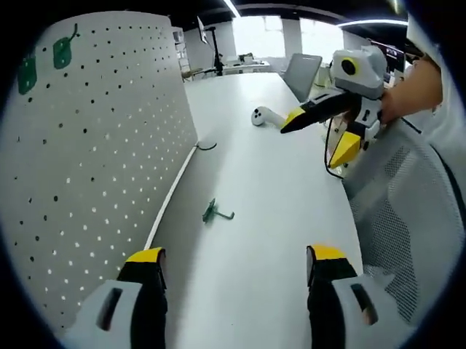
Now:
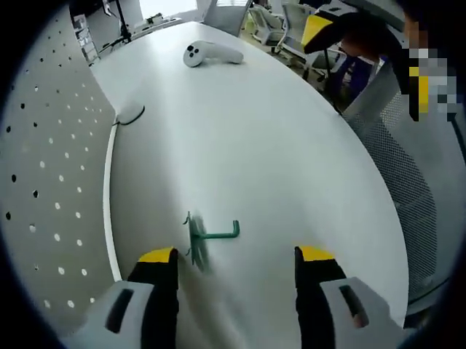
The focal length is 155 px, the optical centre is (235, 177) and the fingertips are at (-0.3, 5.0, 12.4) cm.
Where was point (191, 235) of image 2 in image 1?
[208, 208]
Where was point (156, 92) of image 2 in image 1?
[227, 136]
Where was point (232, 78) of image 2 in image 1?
[276, 143]
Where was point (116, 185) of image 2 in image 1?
[181, 185]
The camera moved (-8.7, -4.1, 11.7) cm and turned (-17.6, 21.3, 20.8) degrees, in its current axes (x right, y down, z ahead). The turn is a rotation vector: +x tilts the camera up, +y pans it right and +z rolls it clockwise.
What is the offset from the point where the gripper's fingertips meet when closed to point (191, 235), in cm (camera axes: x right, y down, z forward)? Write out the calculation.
Same point in image 1: (208, 208)
Lens distortion: small
Without the rotation = (208, 208) rotated by (17.6, -21.3, -20.8) degrees = (150, 181)
Disparity in y = 181 - 235 = -54 px
Pixels from centre = 181 - 177 = 4 px
Depth = (focal length * move down - pixels from centre * move ahead) / disparity = (155 * (-4.1) - 4 * 11.7) / (-54) = (-635.5 - 46.8) / (-54) = -682.3 / (-54) = 12.6 cm
Right of the camera ~ -3.9 cm
Down from the camera ~ 5.2 cm
Offset = (right, down, depth) - fingertips = (-3.9, 5.2, 12.6) - (-0.3, 5.0, 12.4) = (-3.6, 0.2, 0.2) cm
If I closed now, would that point be between the fingertips? maybe
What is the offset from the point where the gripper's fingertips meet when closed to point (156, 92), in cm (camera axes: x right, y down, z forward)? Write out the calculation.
Same point in image 1: (227, 136)
Lens distortion: too large to triangulate
Depth by eye ~ 22.2 cm
Right of the camera ~ -14.3 cm
Down from the camera ~ -15.4 cm
Offset = (right, down, depth) - fingertips = (-14.3, -15.4, 22.2) - (-0.3, 5.0, 12.4) = (-14.0, -20.4, 9.8) cm
If I closed now, would that point be between the fingertips? no
